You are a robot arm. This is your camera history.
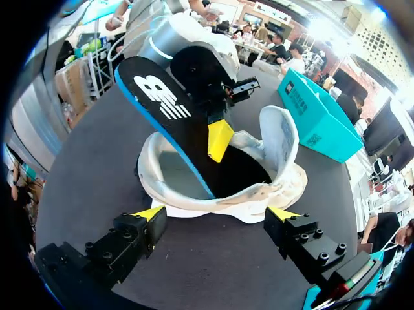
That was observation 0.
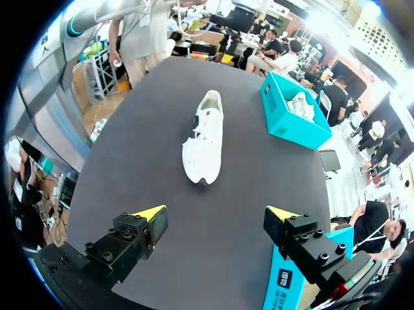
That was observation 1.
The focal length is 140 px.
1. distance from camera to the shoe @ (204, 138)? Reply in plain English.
The depth of the shoe @ (204, 138) is 34.9 cm.
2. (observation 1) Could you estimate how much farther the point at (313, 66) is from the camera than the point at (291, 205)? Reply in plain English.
With the point at (291, 205) set to zero depth, the point at (313, 66) sits at 259.2 cm.
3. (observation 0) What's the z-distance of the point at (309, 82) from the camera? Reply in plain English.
The point at (309, 82) is at a depth of 47.6 cm.
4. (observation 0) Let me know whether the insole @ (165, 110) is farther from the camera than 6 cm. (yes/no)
yes
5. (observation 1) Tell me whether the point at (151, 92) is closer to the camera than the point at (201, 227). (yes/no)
no
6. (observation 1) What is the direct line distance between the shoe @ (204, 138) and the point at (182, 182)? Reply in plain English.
The vector from the shoe @ (204, 138) to the point at (182, 182) has a length of 13.0 cm.
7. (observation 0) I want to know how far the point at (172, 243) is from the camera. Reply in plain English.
As far as I can tell, the point at (172, 243) is 16.5 cm from the camera.
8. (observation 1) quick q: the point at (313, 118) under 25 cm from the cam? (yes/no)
no
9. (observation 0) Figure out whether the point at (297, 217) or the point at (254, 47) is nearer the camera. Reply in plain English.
Between the point at (254, 47) and the point at (297, 217), the one more in the foreground is the point at (297, 217).
